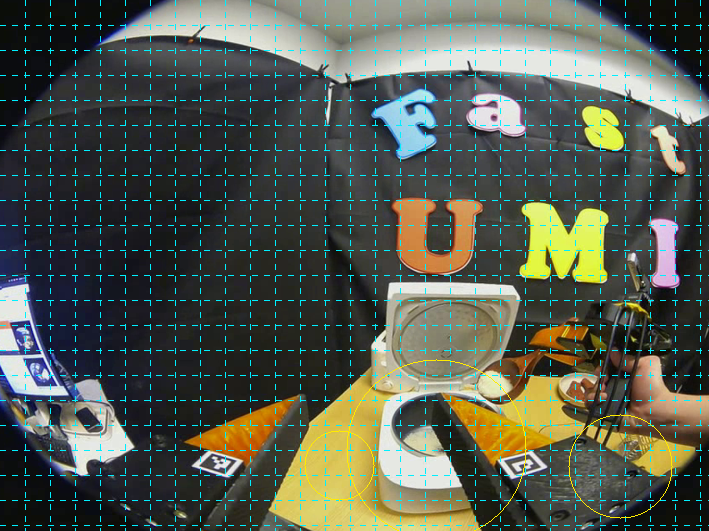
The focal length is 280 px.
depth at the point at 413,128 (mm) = 878
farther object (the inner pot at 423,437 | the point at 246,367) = point at 246,367
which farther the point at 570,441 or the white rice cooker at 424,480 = white rice cooker at 424,480
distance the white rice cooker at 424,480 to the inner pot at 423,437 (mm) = 193
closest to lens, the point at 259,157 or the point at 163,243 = point at 163,243
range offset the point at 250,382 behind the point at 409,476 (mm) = 528
